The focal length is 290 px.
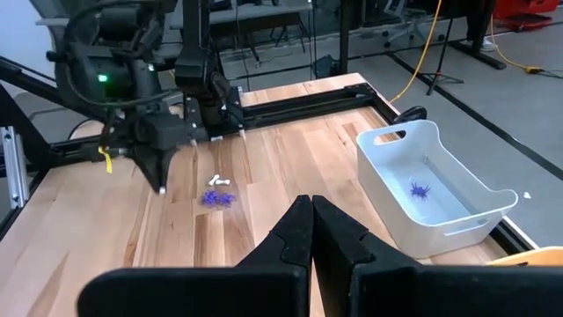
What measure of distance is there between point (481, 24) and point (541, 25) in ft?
3.678

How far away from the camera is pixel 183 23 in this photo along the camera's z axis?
0.509m

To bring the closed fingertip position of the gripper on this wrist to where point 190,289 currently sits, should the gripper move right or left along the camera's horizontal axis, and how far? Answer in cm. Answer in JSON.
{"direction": "left", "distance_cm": 2.2}

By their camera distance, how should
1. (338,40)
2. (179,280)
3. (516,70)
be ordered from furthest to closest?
(338,40), (516,70), (179,280)

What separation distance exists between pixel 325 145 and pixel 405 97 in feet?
6.695

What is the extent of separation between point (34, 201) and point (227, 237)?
396mm

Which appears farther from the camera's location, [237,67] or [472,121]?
[237,67]

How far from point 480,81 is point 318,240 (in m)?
2.939

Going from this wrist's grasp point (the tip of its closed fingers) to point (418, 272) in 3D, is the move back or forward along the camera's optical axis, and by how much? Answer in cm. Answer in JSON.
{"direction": "back", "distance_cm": 7.3}

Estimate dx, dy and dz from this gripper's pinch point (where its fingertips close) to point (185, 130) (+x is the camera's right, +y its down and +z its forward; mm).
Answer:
(-159, -58, 303)

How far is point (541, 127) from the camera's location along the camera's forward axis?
1862 millimetres

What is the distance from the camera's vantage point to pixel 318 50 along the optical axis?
3185 millimetres

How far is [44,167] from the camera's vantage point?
59.2 centimetres

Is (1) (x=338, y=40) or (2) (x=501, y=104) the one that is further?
(1) (x=338, y=40)

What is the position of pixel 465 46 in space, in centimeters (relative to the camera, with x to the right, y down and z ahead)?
(185.9, -116.5, 293.0)

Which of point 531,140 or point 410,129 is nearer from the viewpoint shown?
point 410,129

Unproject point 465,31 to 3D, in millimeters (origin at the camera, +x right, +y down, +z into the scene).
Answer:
(1938, -1378, 3054)

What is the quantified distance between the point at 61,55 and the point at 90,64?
0.033m

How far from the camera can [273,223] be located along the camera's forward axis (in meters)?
0.438

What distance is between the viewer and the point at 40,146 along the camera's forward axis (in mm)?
572

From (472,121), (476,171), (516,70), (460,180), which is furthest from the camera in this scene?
(516,70)

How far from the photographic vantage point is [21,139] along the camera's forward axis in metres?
0.545

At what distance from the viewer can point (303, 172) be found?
1.710 ft

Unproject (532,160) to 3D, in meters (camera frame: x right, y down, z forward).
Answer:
(1.428, 0.015, 1.636)

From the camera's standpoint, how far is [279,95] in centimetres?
74.2

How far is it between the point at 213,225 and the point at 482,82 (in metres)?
2.753

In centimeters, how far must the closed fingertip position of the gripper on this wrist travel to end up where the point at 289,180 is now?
40.0
